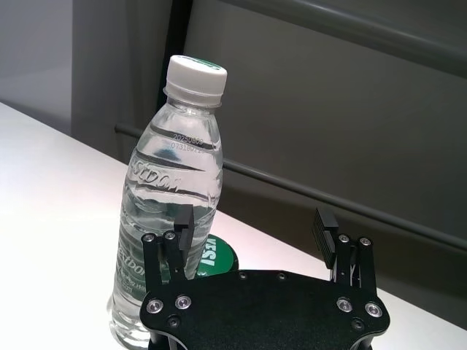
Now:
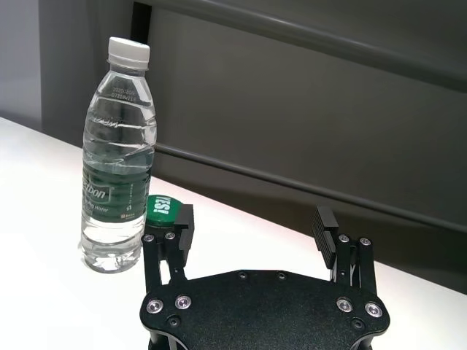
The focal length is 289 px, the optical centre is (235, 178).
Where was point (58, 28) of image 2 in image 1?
[92, 19]
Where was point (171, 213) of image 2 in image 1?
[218, 263]
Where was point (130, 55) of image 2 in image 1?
[200, 87]
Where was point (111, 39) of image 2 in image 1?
[172, 59]
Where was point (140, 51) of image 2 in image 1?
[213, 80]
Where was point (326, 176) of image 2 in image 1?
[374, 192]
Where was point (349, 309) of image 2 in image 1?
on the gripper
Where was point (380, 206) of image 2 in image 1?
[441, 236]
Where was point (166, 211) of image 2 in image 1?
[212, 261]
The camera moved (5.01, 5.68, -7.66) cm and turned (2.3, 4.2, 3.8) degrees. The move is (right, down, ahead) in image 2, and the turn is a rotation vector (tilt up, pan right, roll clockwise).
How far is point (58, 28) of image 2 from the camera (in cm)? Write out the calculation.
In image 1: (92, 19)
Lens distortion: small
Without the rotation = (92, 19) rotated by (-2.3, -4.2, -3.8) degrees = (58, 38)
Parallax in y = 38 - 28 = 10 px
Pixels from centre = 38 - 178 = -140 px
Depth = (focal length * move down - pixels from centre * move ahead) / parallax = (289 * 5.68 - (-140) * (-7.66)) / 10 = (1641.52 - 1072.4) / 10 = 569.12 / 10 = 56.9 cm
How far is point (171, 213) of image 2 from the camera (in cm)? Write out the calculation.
In image 1: (218, 263)
Lens distortion: small
Without the rotation = (218, 263) rotated by (-2.3, -4.2, -3.8) degrees = (202, 278)
Parallax in y = 278 - 213 = 65 px
Pixels from centre = 278 - 178 = 100 px
Depth = (focal length * move down - pixels from centre * move ahead) / parallax = (289 * 5.68 - 100 * (-7.66)) / 65 = (1641.52 - (-766)) / 65 = 2407.52 / 65 = 37.0 cm
